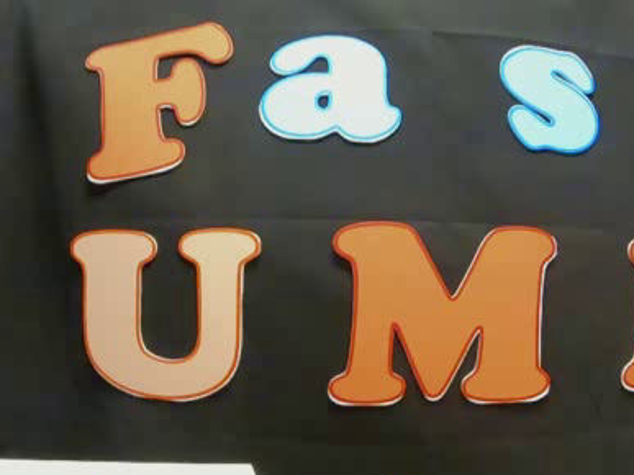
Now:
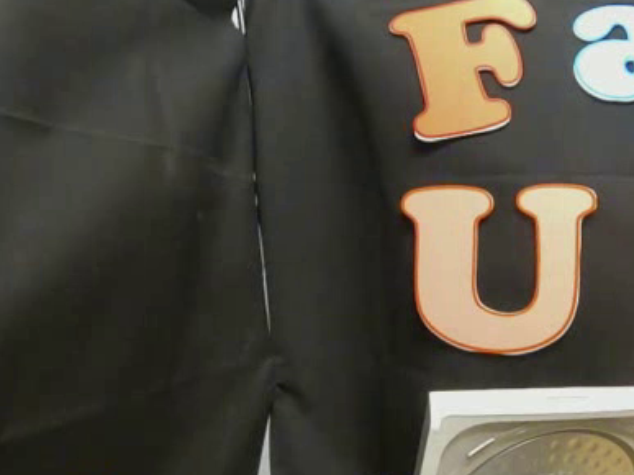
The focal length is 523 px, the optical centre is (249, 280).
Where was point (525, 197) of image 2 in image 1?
[187, 242]
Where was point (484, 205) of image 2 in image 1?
[147, 250]
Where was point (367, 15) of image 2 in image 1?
[70, 49]
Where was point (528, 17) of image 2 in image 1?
[224, 50]
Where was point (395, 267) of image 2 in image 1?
[71, 311]
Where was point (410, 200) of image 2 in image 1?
[78, 244]
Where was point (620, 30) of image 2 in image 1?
[321, 62]
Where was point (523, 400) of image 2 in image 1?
out of view
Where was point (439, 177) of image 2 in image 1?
[106, 221]
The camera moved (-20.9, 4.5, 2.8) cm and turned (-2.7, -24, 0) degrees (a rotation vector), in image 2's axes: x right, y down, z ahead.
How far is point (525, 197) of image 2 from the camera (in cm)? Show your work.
Same point in image 1: (187, 242)
Lens distortion: too large to triangulate
Estimated depth ≈ 77.8 cm
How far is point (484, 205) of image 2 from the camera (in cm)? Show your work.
Same point in image 1: (147, 250)
Lens distortion: too large to triangulate
Estimated depth ≈ 82.2 cm
